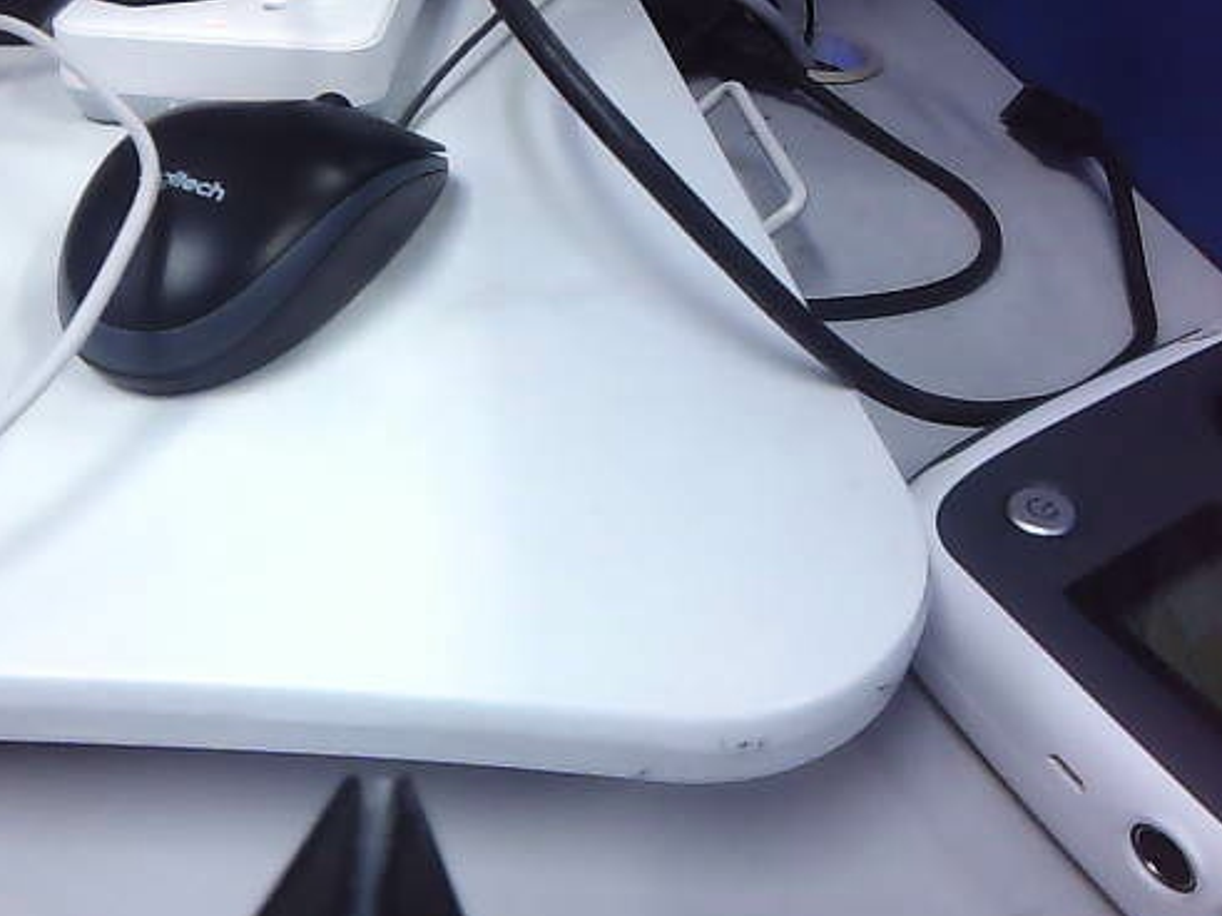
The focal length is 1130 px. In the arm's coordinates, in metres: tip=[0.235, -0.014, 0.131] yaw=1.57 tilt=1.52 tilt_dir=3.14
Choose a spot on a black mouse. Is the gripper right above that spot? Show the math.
Black mouse: pixel (242, 235)
Going straight down, the gripper lands: below the picture
Offset right in the picture ≈ -0.043 m
Offset up in the picture ≈ 0.150 m
Picture right, in the arm's axes = (cos(yaw), sin(yaw)) = (cos(1.57), sin(1.57)) = (0.001, 1.000)
Picture up, in the arm's axes = (-sin(yaw), cos(yaw)) = (-1.000, 0.001)
Move = offset right × picture right + offset up × picture up = -0.043 × (0.001, 1.000) + 0.150 × (-1.000, 0.001) = (-0.150, -0.043) m
Target = tip + move = (0.235, -0.014) + (-0.150, -0.043) = (0.085, -0.057) m
Distance to move = √((-0.150)² + (-0.043)²) = 0.156 m
Lined up (within 0.02 m)? 0.156 ≥ 0.02, so no
